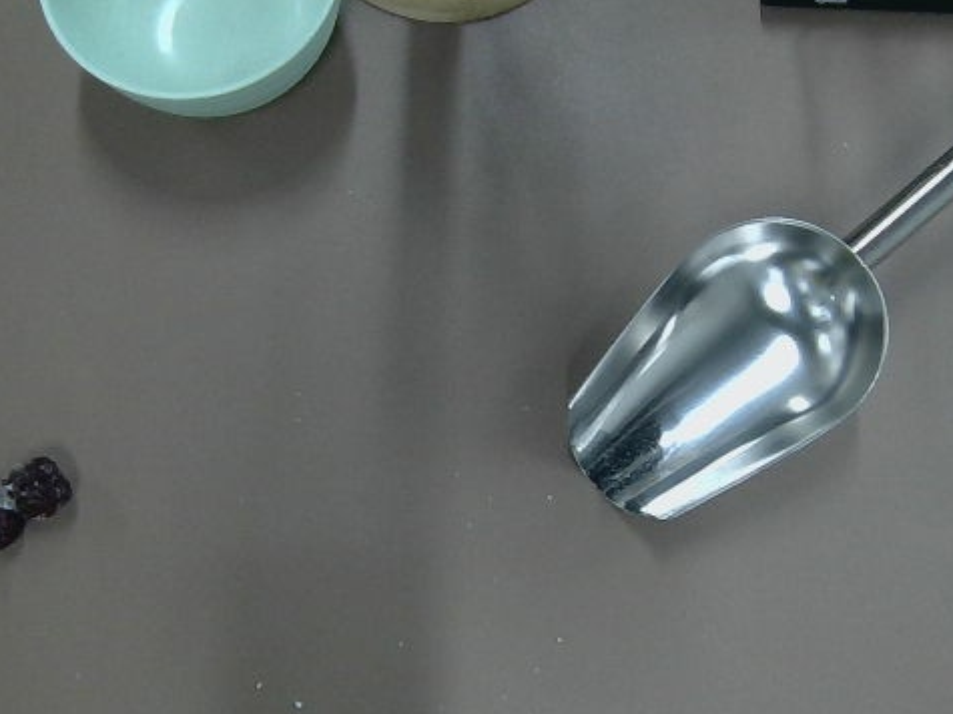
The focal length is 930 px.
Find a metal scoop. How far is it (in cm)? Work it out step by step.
Location: (751, 353)
Edges: (753, 221), (869, 387)
Span in the image = sqrt((869 - 753)^2 + (387 - 221)^2) = 203 px
Physical span: about 8.8 cm
Distance from the camera = focal length * physical span / span in the image = 930 * 8.8 / 203 = 40.3 cm
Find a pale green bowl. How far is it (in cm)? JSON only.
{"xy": [201, 23], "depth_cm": 45.6}
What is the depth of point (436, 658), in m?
0.412
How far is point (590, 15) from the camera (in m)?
0.466
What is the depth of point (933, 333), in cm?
43.8
